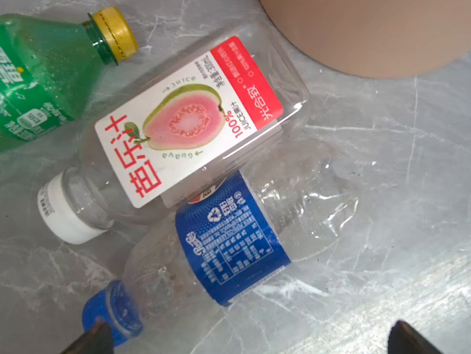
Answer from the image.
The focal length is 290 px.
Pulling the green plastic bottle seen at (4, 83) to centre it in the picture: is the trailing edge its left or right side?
left
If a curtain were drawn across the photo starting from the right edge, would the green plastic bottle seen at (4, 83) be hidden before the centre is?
no
